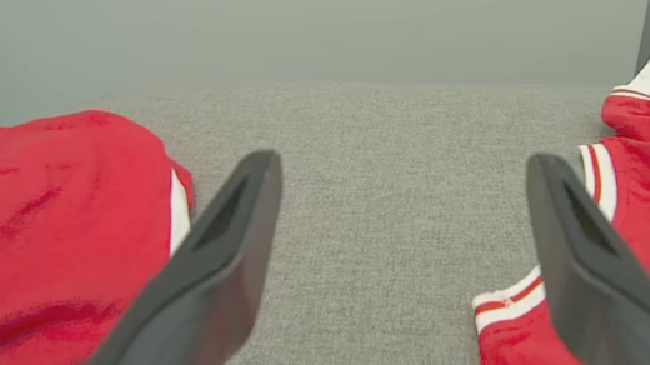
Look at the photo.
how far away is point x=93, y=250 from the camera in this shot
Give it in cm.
26.5 cm.
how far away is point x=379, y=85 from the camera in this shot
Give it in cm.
43.5 cm.
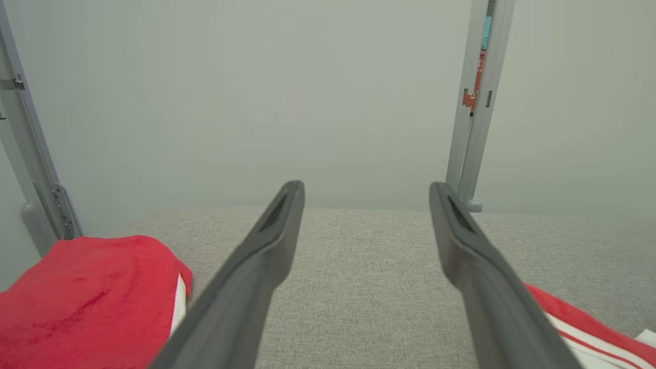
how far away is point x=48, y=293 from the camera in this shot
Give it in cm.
24.0 cm.
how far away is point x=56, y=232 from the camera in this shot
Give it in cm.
80.4 cm.
